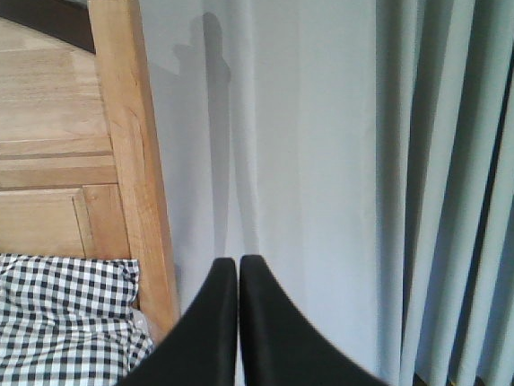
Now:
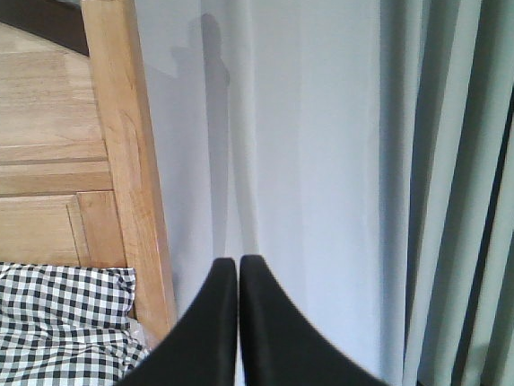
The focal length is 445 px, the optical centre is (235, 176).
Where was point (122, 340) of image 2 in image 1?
[126, 329]
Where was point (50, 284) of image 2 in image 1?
[57, 274]
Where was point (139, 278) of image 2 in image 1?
[142, 270]
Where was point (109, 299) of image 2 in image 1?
[114, 289]
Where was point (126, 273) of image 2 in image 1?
[130, 264]
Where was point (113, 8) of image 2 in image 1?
[119, 7]
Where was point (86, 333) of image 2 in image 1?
[92, 322]
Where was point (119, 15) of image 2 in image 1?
[125, 14]
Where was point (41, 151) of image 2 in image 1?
[48, 145]
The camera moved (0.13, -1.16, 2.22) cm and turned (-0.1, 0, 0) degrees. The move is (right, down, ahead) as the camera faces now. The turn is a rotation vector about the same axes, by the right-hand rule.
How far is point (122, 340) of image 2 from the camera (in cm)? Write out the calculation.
Same point in image 1: (126, 329)
Lens distortion: small
Without the rotation = (126, 329) rotated by (0.1, 0, 0) degrees = (126, 328)
Parallax in y = 328 - 340 = -12 px
Pixels from centre = 328 - 176 = 152 px
Depth = (focal length × move down - pixels from centre × move ahead) / parallax = (445 × (-1.16) - 152 × 2.22) / (-12) = (-516.2 - 337.44) / (-12) = -853.64 / (-12) = 71.1 cm
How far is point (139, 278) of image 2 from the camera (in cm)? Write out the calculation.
Same point in image 1: (142, 270)
Lens distortion: small
Without the rotation = (142, 270) rotated by (0.1, 0, 0) degrees = (142, 269)
Parallax in y = 269 - 278 = -9 px, too small to triangulate
Estimated depth ≈ 76.0 cm
